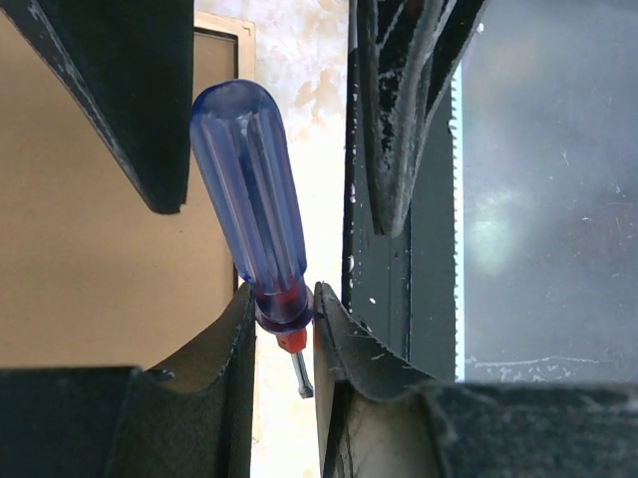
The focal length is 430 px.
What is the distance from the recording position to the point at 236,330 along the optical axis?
9.9cm

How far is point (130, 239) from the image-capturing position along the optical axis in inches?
11.91

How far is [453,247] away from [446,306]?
59mm

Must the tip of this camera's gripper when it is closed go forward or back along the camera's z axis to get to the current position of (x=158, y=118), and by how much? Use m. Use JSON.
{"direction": "back", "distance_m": 0.040}

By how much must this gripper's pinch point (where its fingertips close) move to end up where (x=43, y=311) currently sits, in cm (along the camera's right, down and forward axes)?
(-17.6, 3.0, 12.8)

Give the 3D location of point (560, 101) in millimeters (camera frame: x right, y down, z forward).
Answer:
(291, -167, 539)

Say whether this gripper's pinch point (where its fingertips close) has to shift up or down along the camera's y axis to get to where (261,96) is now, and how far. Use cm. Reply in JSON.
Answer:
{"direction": "up", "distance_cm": 4.8}

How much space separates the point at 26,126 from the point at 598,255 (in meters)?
0.60

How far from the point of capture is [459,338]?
429 mm

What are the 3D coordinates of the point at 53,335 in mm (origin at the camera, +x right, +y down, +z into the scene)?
(-181, 66, 279)

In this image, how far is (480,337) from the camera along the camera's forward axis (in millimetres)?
441

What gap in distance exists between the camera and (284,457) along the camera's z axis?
0.35 metres

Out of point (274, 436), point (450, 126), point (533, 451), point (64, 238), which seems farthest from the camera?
point (450, 126)

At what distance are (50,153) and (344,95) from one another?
0.840 feet

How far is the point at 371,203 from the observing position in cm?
9.2

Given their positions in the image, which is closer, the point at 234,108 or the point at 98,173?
the point at 234,108

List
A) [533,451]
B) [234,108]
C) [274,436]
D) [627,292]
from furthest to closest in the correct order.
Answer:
[627,292]
[274,436]
[234,108]
[533,451]

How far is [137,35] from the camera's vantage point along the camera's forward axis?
0.10 m

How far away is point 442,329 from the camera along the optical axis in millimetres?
421

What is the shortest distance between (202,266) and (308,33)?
239mm

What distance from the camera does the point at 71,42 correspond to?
82 mm

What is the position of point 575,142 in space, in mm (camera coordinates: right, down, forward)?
(309, -116, 541)

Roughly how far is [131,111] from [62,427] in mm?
86

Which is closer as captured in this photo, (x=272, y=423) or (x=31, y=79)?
(x=31, y=79)

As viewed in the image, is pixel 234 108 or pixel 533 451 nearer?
pixel 533 451

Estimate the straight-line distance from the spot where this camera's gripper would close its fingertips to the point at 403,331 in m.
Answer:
0.28

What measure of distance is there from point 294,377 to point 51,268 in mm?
203
